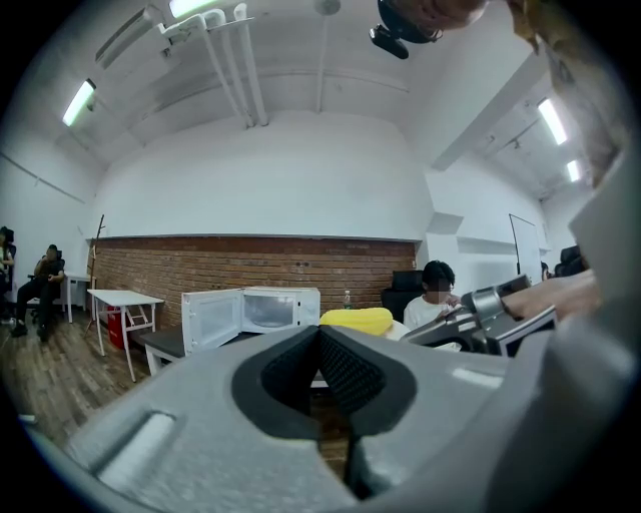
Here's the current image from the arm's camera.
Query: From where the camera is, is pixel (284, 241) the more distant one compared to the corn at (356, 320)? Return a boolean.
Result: true
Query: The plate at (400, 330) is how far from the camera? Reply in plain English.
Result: The z-distance from the camera to the plate at (400, 330) is 0.24 metres.
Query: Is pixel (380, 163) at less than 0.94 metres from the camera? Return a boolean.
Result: false
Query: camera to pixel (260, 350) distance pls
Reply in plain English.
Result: The distance from the camera to pixel (260, 350) is 0.07 metres.
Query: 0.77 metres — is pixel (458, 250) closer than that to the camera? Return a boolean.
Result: false
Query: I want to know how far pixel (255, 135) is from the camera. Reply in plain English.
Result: The distance between the camera and pixel (255, 135) comes out to 1.34 metres.
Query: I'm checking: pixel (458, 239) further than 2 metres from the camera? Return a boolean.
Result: false
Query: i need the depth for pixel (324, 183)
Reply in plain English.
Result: Measured from the camera, pixel (324, 183) is 1.27 metres away.
